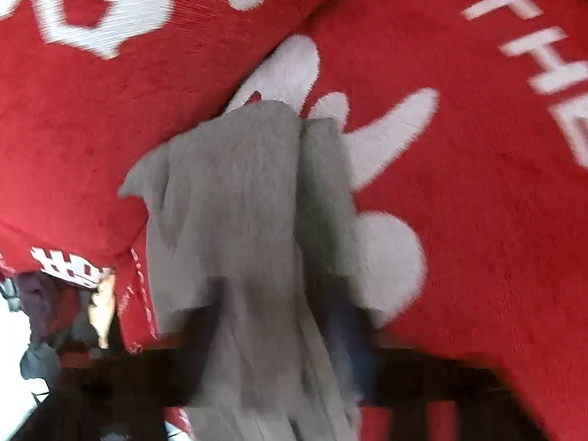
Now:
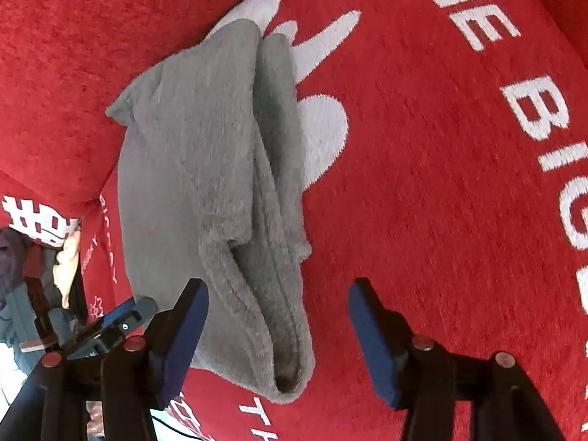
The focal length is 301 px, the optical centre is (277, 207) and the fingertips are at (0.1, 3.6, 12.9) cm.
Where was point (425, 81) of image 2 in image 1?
[521, 212]
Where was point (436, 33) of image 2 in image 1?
[536, 138]
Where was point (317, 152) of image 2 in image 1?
[384, 293]
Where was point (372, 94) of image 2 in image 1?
[454, 220]
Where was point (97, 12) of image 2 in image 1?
[86, 95]
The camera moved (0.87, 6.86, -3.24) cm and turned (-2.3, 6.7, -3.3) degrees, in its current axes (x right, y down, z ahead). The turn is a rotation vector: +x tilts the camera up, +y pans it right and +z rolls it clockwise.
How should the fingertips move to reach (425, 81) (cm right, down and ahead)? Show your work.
Same point in image 1: (521, 212)
Lens distortion: too large to triangulate
Estimated depth ≈ 12.8 cm
Right of the camera ≈ 7.5 cm
Down from the camera ≈ -6.4 cm
From the fingertips = (right, down, depth) - fingertips = (7.5, -6.4, 12.8) - (0.1, 3.6, 12.9) = (7.4, -10.0, -0.1) cm
If I closed now, would that point be between the fingertips? no
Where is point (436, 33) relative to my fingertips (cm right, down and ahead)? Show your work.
Same point in image 1: (536, 138)
Lens distortion: too large to triangulate
Estimated depth ≈ 12.2 cm
Right of the camera ≈ 8.4 cm
Down from the camera ≈ -9.1 cm
From the fingertips = (right, down, depth) - fingertips = (8.4, -9.1, 12.2) - (0.1, 3.6, 12.9) = (8.3, -12.7, -0.7) cm
If I closed now, would that point be between the fingertips? no
